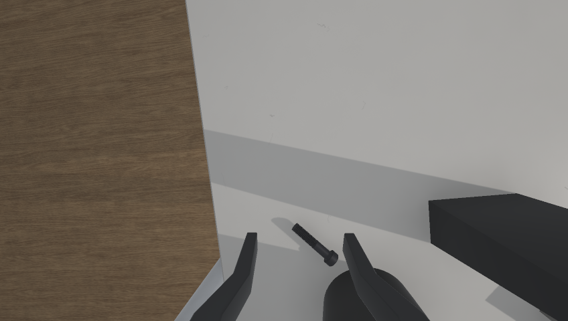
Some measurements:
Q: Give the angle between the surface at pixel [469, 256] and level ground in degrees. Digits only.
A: 90
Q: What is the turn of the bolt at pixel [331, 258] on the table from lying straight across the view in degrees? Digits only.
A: 41
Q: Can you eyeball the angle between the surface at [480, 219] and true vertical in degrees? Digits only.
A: 0
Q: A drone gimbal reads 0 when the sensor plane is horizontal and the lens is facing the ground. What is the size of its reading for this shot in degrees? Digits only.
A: 10
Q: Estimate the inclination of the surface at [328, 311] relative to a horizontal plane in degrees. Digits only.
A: 85
